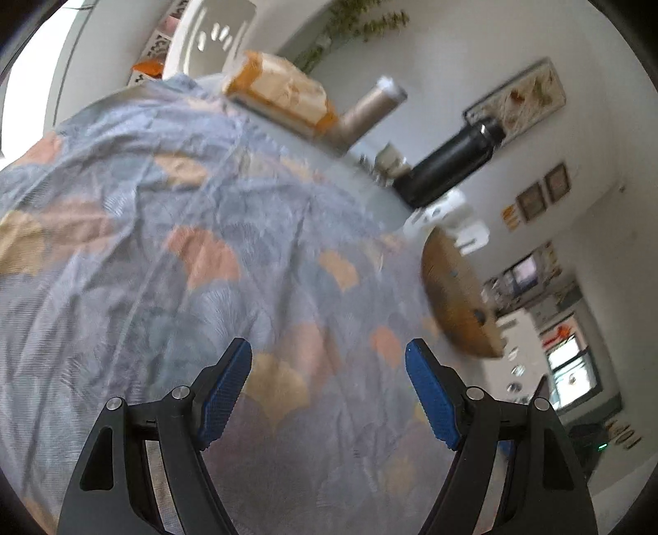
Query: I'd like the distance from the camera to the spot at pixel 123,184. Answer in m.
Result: 0.121 metres
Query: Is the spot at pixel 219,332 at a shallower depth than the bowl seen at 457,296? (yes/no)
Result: Yes
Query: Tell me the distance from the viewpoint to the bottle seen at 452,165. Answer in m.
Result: 0.584 metres
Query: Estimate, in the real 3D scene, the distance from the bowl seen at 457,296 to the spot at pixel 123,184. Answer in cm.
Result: 37.3 centimetres
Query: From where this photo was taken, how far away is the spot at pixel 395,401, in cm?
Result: 20.6 centimetres
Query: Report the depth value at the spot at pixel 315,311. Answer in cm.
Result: 19.7 centimetres
